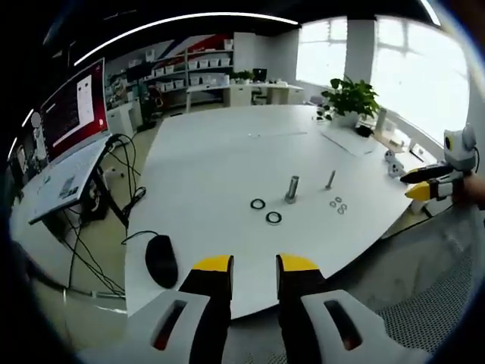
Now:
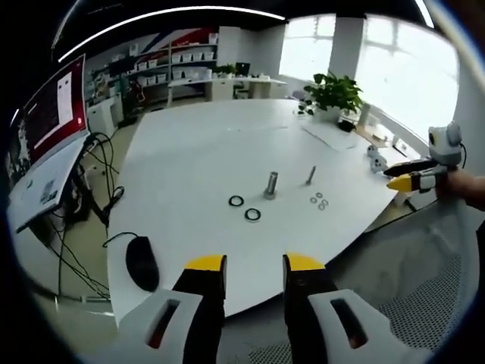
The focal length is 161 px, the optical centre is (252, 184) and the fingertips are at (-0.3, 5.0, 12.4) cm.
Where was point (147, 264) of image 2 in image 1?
[167, 262]
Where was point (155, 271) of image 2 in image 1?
[175, 270]
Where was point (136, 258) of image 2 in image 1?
[156, 257]
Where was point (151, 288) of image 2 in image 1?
[170, 286]
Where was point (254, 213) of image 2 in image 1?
[275, 216]
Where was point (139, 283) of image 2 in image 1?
[159, 281]
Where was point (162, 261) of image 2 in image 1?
[182, 260]
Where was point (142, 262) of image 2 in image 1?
[163, 260]
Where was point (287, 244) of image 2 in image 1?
[306, 247]
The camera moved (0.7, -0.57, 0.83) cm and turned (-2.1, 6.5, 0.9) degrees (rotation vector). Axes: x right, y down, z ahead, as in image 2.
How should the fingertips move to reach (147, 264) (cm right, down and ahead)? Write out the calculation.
In image 1: (167, 262)
Lens distortion: too large to triangulate
Estimated depth ≈ 21.8 cm
Right of the camera ≈ -19.0 cm
Down from the camera ≈ 14.4 cm
Offset = (right, down, depth) - fingertips = (-19.0, 14.4, 21.8) - (-0.3, 5.0, 12.4) = (-18.7, 9.4, 9.4) cm
Between the fingers? no
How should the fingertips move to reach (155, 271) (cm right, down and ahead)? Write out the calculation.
In image 1: (175, 270)
Lens distortion: too large to triangulate
Estimated depth ≈ 21.6 cm
Right of the camera ≈ -17.2 cm
Down from the camera ≈ 15.5 cm
Offset = (right, down, depth) - fingertips = (-17.2, 15.5, 21.6) - (-0.3, 5.0, 12.4) = (-16.9, 10.5, 9.2) cm
Between the fingers? no
